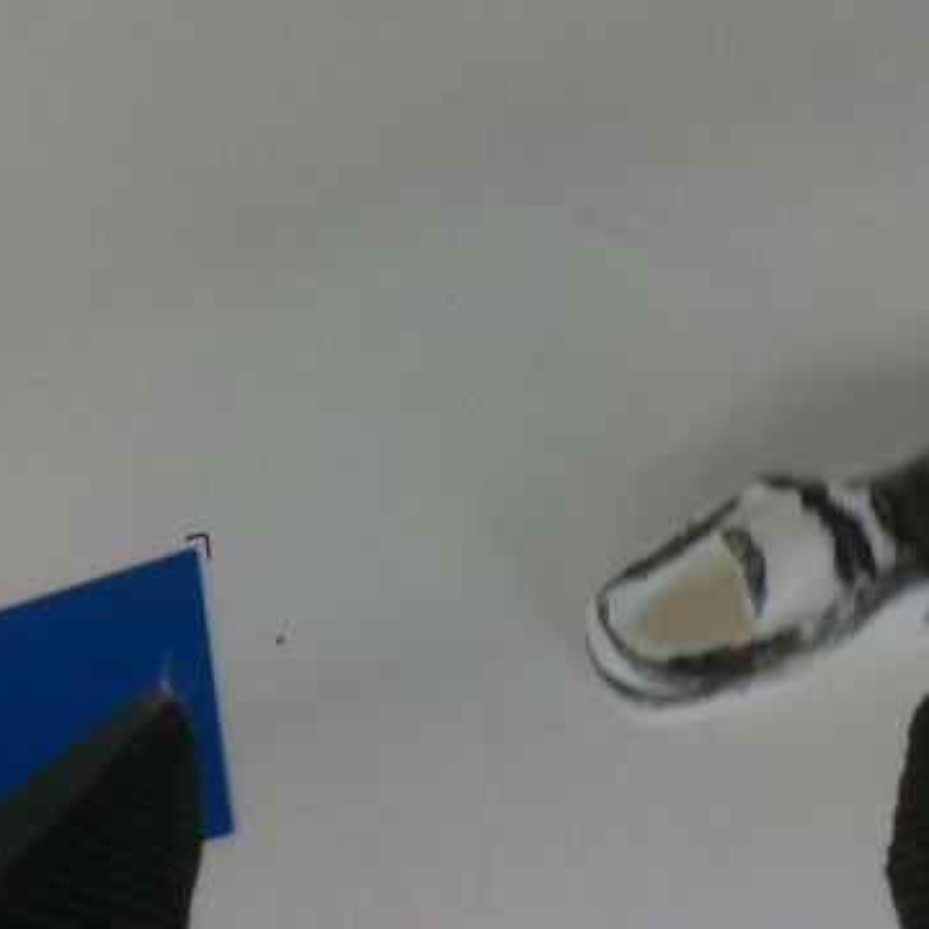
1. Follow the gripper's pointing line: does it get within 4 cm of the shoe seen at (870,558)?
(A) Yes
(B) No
(B)
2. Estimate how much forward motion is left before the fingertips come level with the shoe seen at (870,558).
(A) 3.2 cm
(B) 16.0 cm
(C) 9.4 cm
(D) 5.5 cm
(B)
